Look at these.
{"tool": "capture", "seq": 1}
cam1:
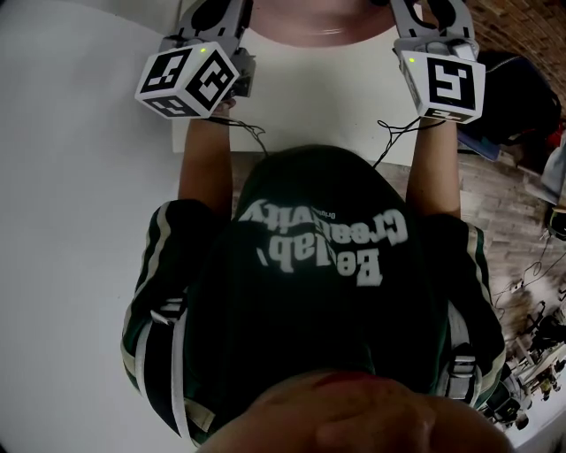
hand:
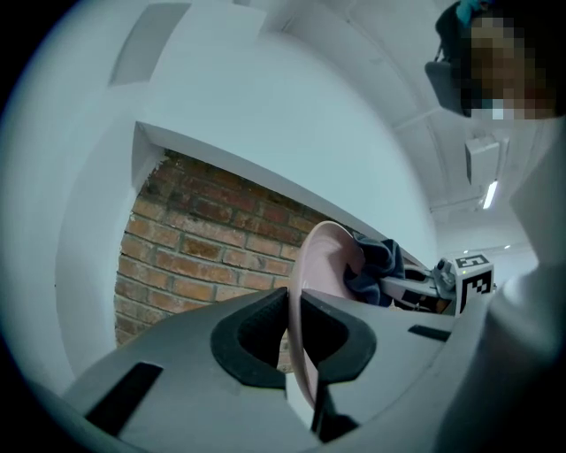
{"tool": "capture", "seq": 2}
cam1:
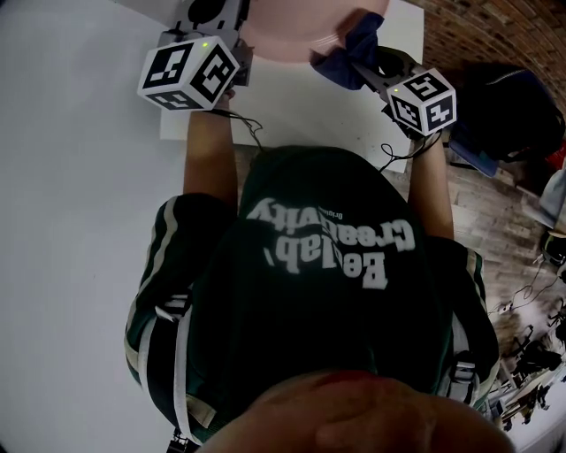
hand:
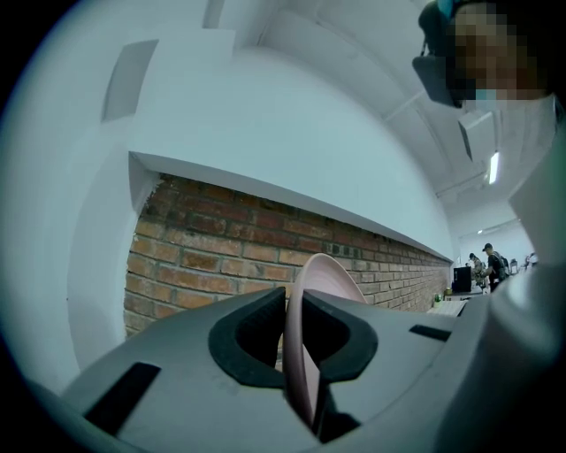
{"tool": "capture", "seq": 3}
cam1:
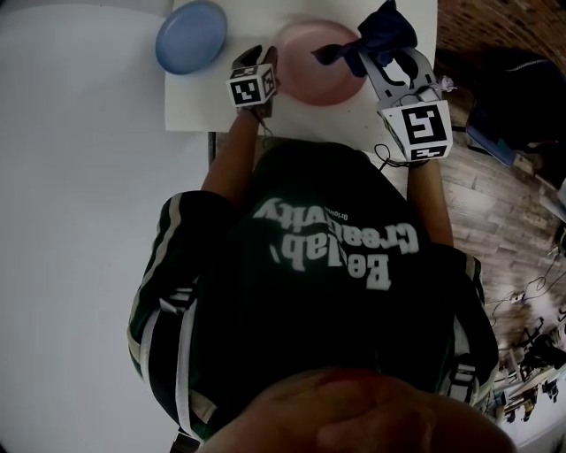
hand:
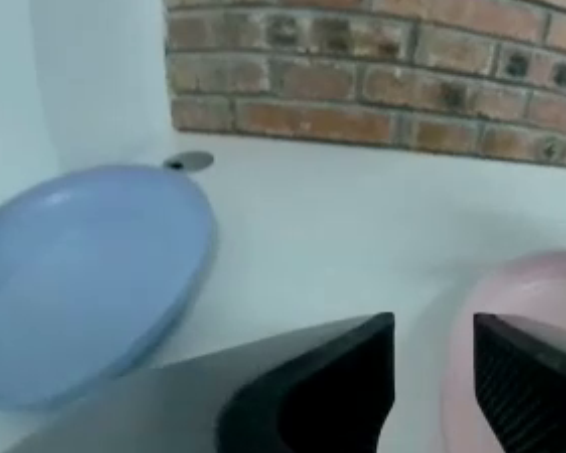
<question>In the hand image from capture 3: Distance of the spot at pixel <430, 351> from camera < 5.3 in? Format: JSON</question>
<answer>{"answer": false}</answer>
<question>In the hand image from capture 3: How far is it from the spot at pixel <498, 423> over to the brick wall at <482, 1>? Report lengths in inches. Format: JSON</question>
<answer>{"answer_in": 17}</answer>
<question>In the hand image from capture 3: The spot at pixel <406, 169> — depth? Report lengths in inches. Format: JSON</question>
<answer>{"answer_in": 15}</answer>
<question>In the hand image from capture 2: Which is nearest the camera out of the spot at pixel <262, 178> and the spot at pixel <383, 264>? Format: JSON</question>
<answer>{"answer": "spot at pixel <262, 178>"}</answer>
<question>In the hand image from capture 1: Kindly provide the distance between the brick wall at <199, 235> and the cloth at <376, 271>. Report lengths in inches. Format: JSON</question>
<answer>{"answer_in": 16}</answer>
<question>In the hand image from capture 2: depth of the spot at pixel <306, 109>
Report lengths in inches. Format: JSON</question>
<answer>{"answer_in": 18}</answer>
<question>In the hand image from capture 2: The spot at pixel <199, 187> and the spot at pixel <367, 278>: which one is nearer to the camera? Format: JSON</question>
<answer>{"answer": "spot at pixel <199, 187>"}</answer>
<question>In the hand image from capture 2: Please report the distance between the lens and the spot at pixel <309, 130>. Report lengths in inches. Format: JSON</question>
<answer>{"answer_in": 16}</answer>
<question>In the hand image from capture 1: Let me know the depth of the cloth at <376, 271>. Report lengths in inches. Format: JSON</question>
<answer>{"answer_in": 7}</answer>
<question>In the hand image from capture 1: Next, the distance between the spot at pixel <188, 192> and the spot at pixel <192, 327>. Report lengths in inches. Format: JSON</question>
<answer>{"answer_in": 16}</answer>
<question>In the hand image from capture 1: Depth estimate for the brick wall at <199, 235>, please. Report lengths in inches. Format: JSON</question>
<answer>{"answer_in": 13}</answer>
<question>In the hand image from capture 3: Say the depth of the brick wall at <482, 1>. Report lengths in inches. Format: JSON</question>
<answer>{"answer_in": 10}</answer>
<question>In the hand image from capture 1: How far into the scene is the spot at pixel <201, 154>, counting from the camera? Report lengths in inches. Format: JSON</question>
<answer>{"answer_in": 11}</answer>
